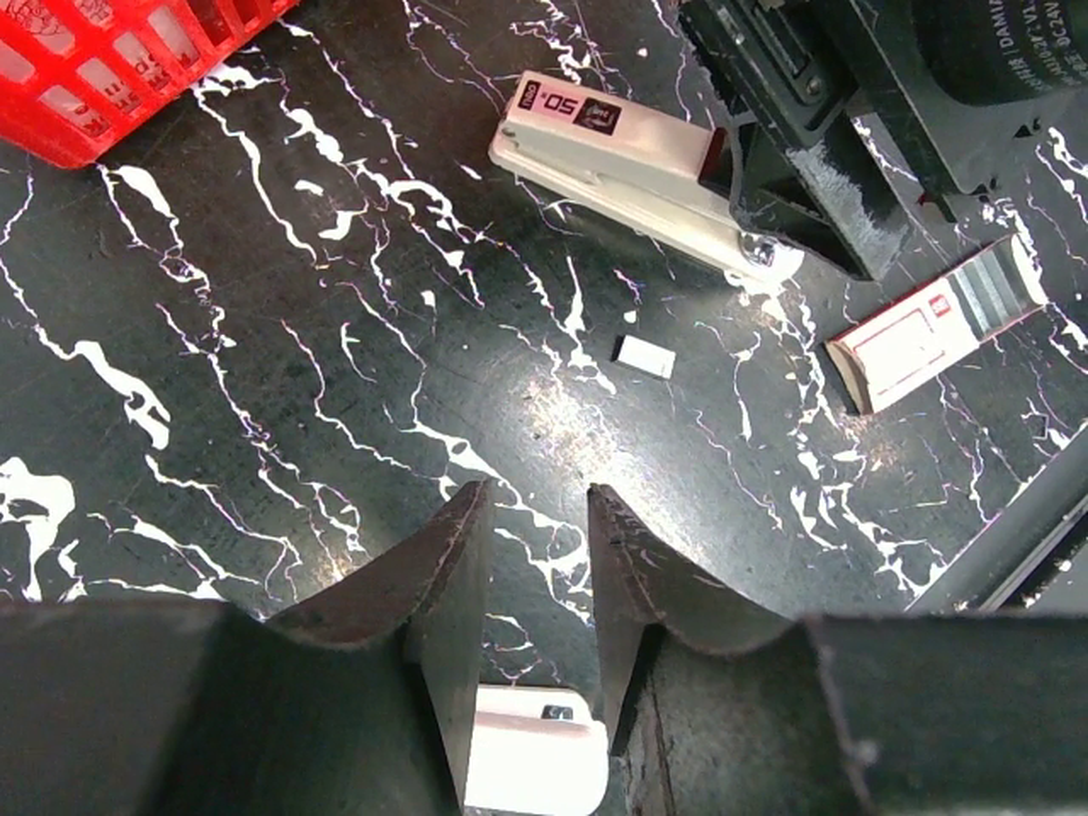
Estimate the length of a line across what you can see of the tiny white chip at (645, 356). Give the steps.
Actual span ≈ 2.6 cm
Edges: (619, 347), (671, 366)
Span in pixels = √((671 − 619)² + (366 − 347)²) = 55 px
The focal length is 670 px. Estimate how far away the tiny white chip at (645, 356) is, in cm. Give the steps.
Depth = focal length × actual span ÷ span in pixels = 670 × 2.6 ÷ 55 = 31.7 cm
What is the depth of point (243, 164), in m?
0.275
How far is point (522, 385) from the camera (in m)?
0.292
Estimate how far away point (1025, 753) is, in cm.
3.0
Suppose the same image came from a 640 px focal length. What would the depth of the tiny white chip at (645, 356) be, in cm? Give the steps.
Depth = focal length × actual span ÷ span in pixels = 640 × 2.6 ÷ 55 = 30.3 cm
